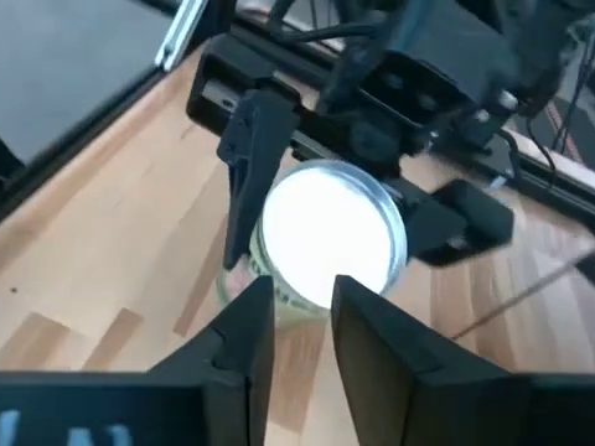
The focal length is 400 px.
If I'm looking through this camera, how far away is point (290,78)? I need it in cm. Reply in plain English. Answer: The estimated depth of point (290,78) from the camera is 50.7 centimeters.
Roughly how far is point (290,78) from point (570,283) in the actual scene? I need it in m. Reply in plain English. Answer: The distance from point (290,78) to point (570,283) is 0.388 meters.
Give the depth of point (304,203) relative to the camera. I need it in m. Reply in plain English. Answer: Point (304,203) sits 0.162 meters from the camera.
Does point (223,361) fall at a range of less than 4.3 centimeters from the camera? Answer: Nope
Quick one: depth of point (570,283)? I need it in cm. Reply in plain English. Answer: Measured from the camera, point (570,283) is 44.3 centimeters away.
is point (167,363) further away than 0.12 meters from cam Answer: Nope
